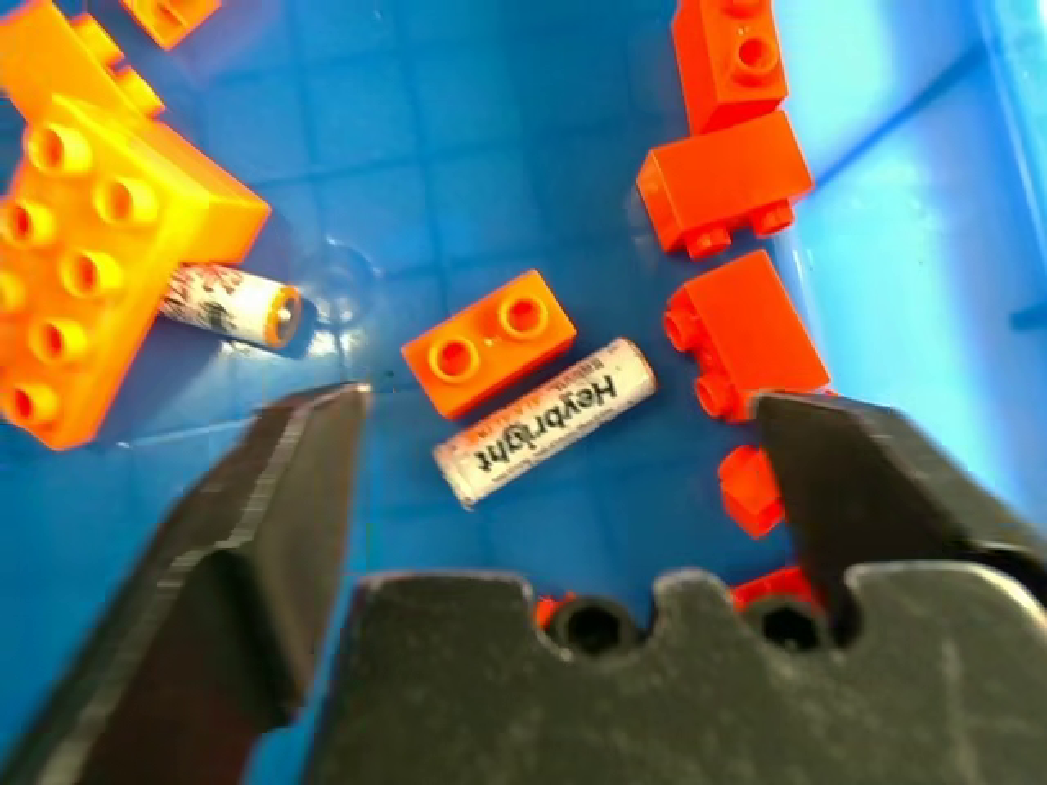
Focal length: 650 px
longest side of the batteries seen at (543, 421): 5 centimetres
